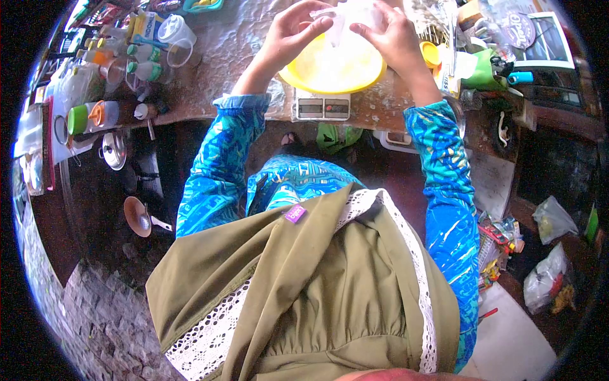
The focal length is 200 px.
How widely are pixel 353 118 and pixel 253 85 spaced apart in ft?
1.270

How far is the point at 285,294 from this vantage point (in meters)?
0.137

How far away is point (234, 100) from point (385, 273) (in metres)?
0.284

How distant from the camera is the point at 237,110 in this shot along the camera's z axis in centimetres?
24.5

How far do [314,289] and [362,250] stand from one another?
64mm

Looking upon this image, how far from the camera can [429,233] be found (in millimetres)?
267

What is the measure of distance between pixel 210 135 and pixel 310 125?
98.3 cm

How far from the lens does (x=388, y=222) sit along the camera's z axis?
0.737 feet

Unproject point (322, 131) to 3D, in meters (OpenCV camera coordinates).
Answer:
(0.055, -0.290, 1.042)

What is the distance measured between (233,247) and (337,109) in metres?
0.477

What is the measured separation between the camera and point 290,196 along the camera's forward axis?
0.908 feet

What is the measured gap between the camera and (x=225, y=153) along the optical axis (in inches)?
10.79

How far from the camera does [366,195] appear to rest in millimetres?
248

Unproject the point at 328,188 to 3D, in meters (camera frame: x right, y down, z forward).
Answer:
(0.026, 0.007, 0.337)

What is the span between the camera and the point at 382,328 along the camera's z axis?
131mm

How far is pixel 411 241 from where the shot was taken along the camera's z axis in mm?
195

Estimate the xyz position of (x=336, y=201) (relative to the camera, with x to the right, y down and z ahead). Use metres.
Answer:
(0.026, 0.019, 0.217)
